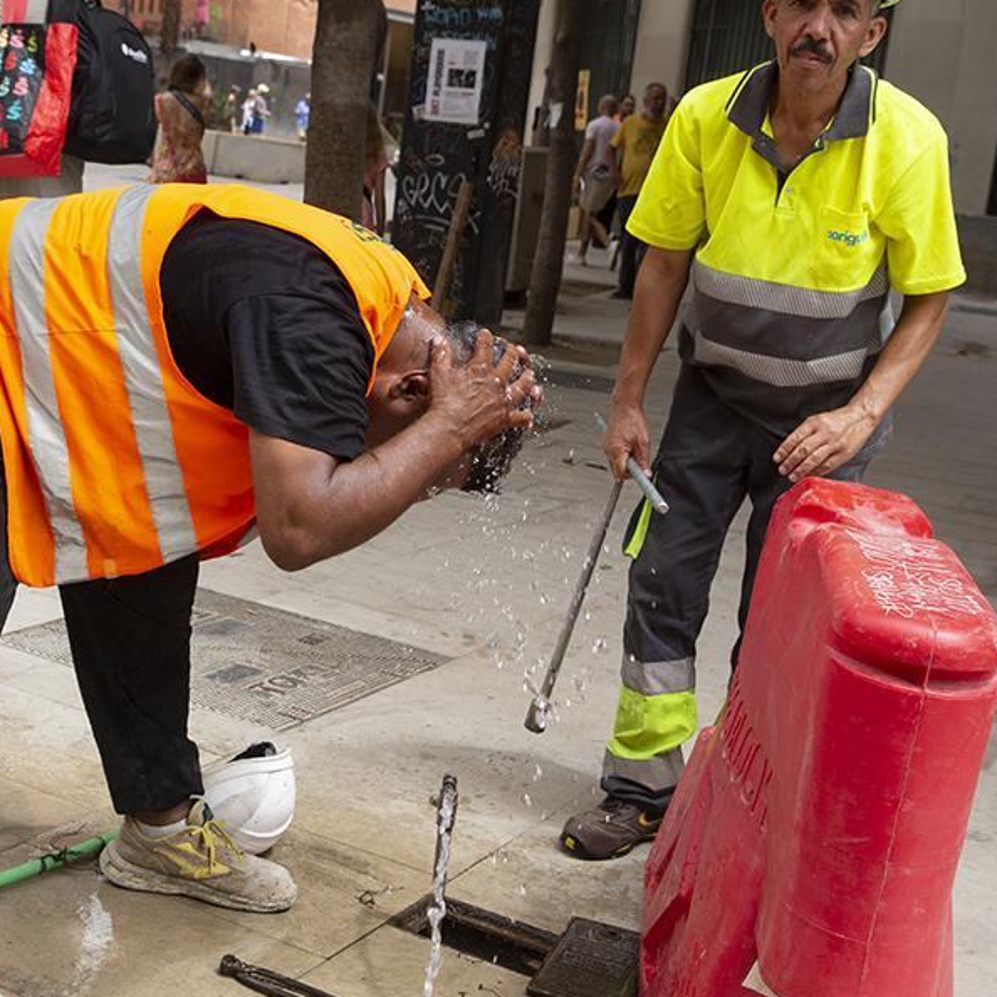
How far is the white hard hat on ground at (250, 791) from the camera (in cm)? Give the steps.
Endpoints: (258, 742), (258, 854)
Real size ≈ 21.7 cm
Size in the image = 854 - 742 = 112 px
Focal length ≈ 1870 px
Distance = focal length * real size / size in the image = 1870 * 21.7 / 112 = 362.3 cm
